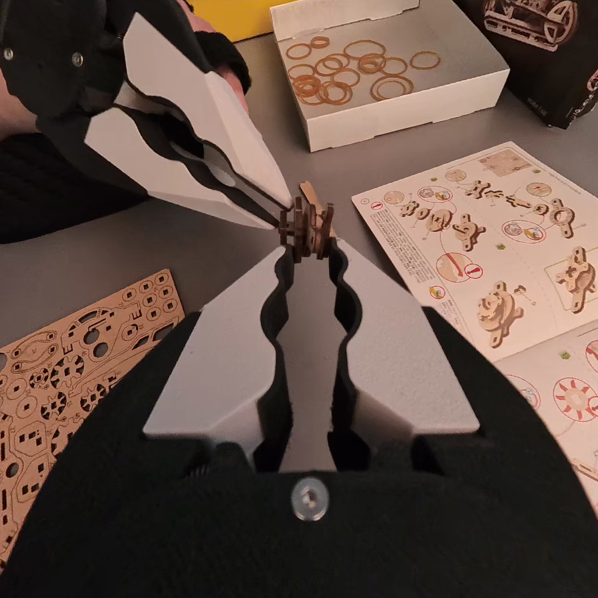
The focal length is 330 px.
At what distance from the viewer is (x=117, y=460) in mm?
64

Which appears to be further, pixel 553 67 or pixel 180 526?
pixel 553 67

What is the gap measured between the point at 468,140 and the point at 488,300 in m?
0.153

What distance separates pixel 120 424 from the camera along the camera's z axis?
0.069 m

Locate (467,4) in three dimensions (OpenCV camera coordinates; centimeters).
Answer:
(15.8, -27.6, 27.2)

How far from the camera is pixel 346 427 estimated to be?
189mm

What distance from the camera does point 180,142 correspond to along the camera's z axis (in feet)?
0.589

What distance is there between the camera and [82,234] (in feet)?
0.907

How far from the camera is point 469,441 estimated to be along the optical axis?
2.47 inches

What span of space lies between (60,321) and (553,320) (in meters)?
0.324

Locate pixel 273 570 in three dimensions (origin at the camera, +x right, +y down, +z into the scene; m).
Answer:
(-0.003, 0.036, 0.047)

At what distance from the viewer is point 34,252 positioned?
27.6 cm

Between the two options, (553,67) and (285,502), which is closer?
(285,502)

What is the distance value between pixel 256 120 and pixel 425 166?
6.53 inches

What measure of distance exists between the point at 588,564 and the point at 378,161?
264mm

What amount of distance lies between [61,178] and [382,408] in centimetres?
32.9

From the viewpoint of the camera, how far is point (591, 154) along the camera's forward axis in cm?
23.1

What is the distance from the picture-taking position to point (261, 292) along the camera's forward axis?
4.05 inches

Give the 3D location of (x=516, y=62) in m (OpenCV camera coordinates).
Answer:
(0.185, -0.201, 0.248)

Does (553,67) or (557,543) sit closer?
(557,543)

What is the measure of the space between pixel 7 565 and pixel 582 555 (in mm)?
84
